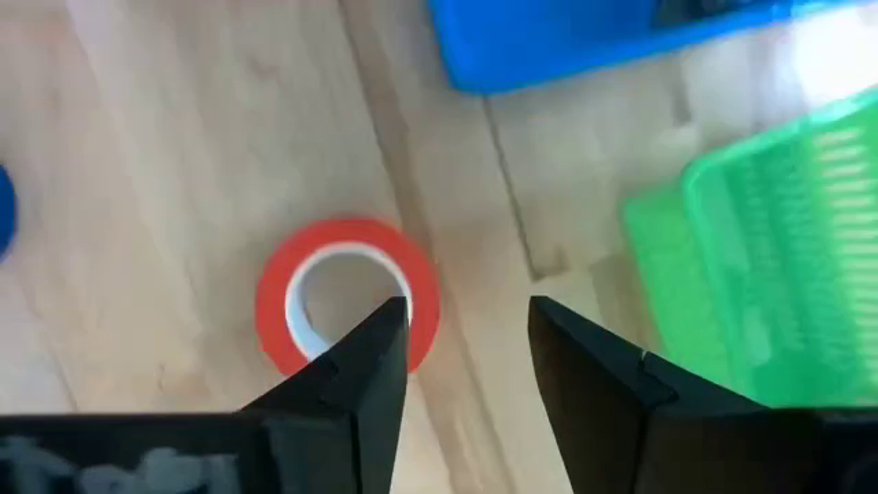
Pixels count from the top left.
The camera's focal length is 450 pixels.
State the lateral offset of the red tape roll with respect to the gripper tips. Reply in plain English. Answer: I need to move sideways to line up with the red tape roll, and the move is 1.5 inches left.
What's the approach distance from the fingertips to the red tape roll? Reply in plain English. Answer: The forward offset of the red tape roll from the gripper's fingertips along the gripper's pointing direction is 2.0 inches.
